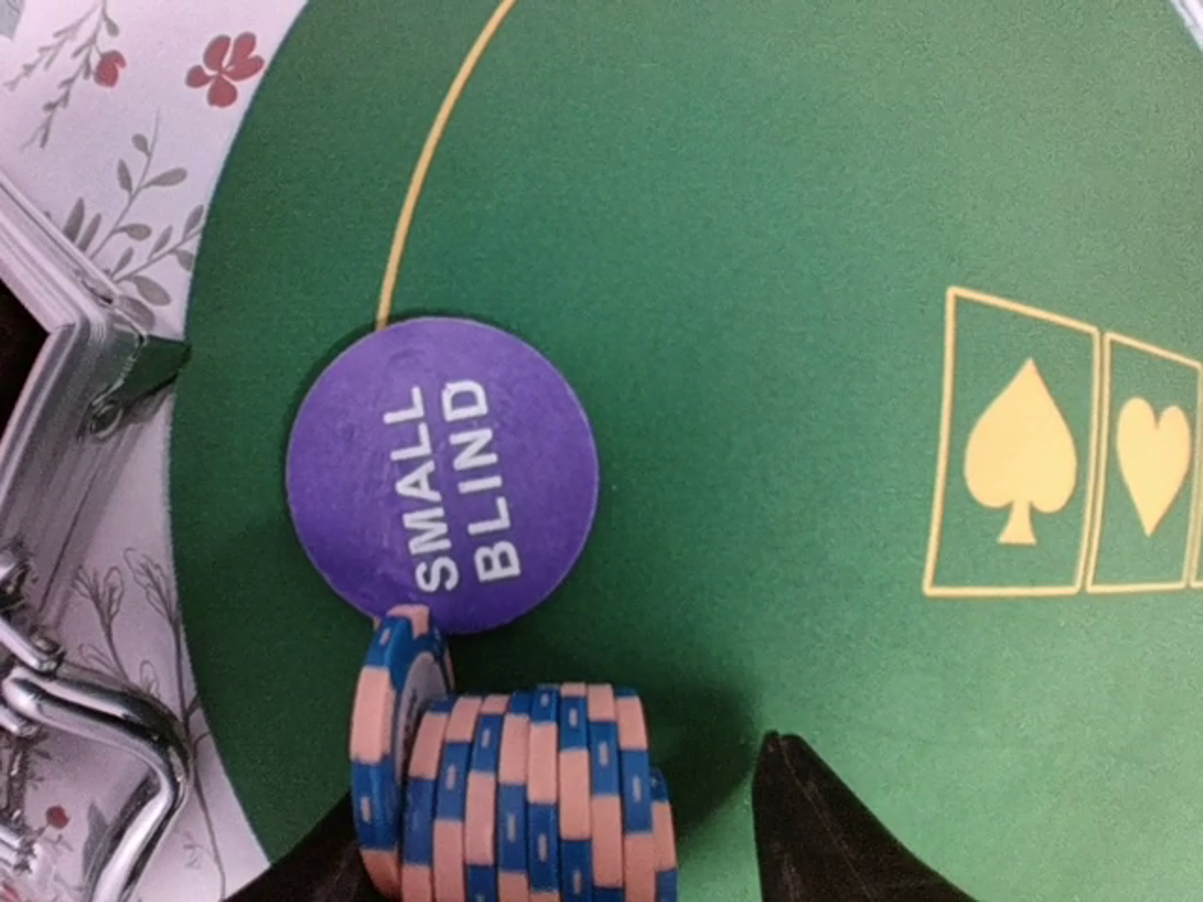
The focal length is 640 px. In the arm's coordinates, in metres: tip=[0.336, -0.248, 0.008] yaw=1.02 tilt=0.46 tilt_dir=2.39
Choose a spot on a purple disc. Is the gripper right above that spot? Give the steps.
Purple disc: pixel (440, 474)
Spot straight below the gripper: (599, 768)
Gap right in the image ≈ -0.022 m
Gap up in the image ≈ 0.047 m
Image right, in the arm's axes = (cos(yaw), sin(yaw)) = (cos(1.02), sin(1.02)) = (0.523, 0.852)
Image up, in the arm's axes = (-sin(yaw), cos(yaw)) = (-0.852, 0.523)
Move = gap right * image right + gap up * image up = -0.022 * (0.523, 0.852) + 0.047 * (-0.852, 0.523) = (-0.052, 0.006) m
New position = tip + move = (0.336, -0.248) + (-0.052, 0.006) = (0.284, -0.242) m
Distance to move = sqrt((-0.052)^2 + 0.006^2) = 0.052 m
Lined up (within 0.02 m)? 0.052 >= 0.02, so no
